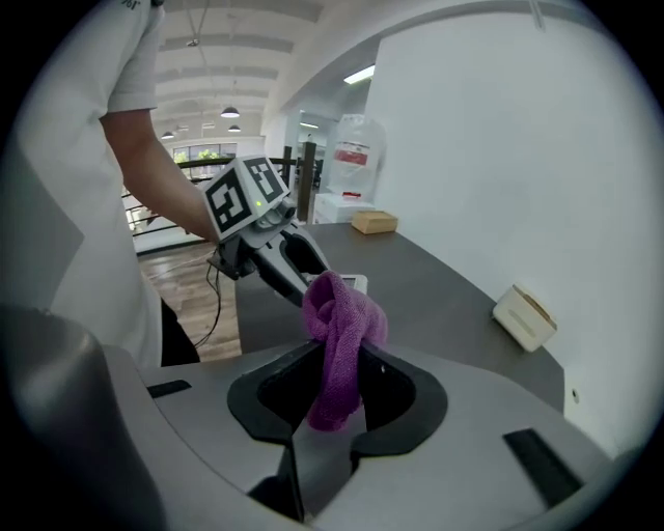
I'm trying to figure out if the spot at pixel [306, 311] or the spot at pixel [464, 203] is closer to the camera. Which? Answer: spot at pixel [306, 311]
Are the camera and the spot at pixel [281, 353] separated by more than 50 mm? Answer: Yes.
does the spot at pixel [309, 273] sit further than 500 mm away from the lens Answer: No.
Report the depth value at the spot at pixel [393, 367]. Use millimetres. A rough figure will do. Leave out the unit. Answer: 65
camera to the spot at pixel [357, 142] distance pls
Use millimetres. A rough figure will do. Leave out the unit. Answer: 671
